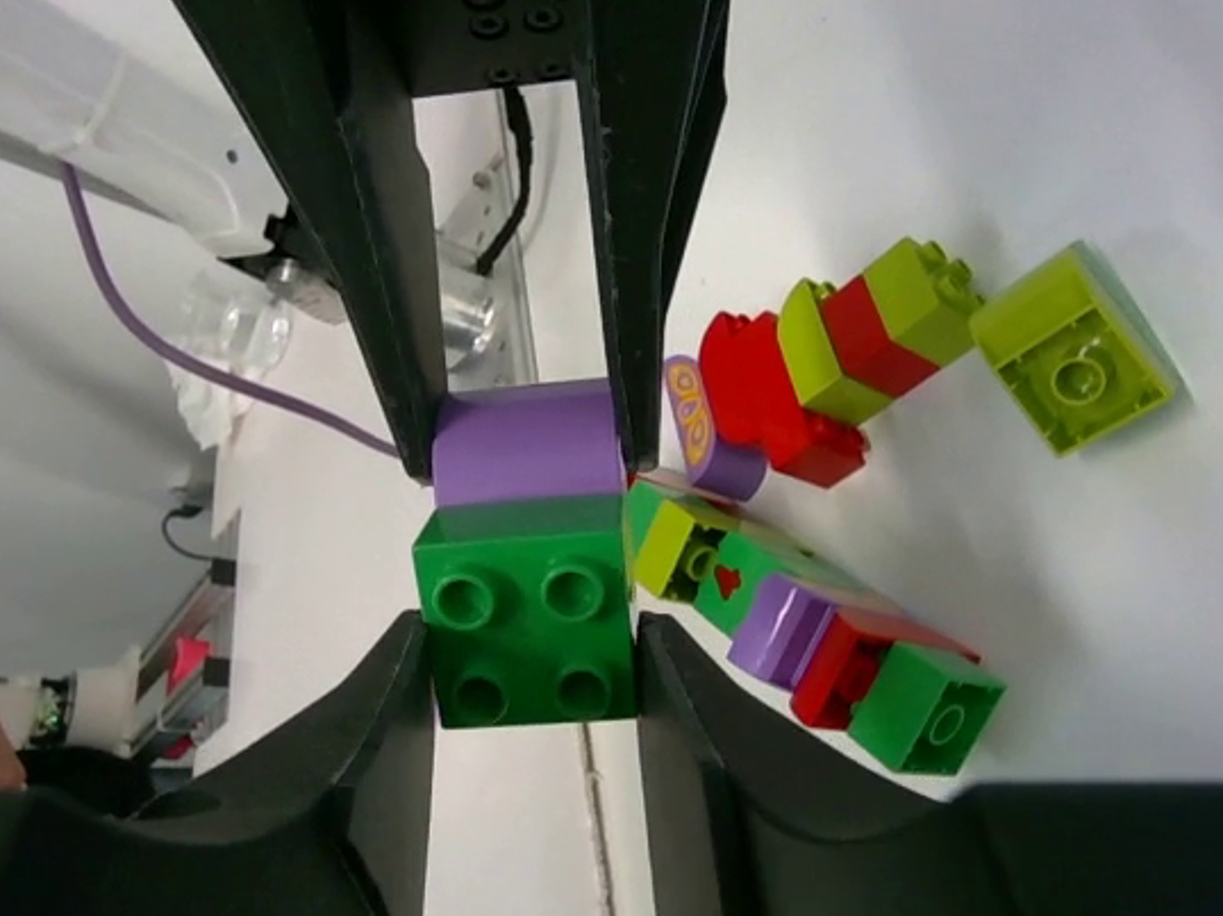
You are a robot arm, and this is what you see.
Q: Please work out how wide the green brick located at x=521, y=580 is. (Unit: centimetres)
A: 3.1 cm
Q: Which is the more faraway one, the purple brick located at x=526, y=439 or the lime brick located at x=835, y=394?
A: the lime brick
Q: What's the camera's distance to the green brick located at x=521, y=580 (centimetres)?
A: 13.4 cm
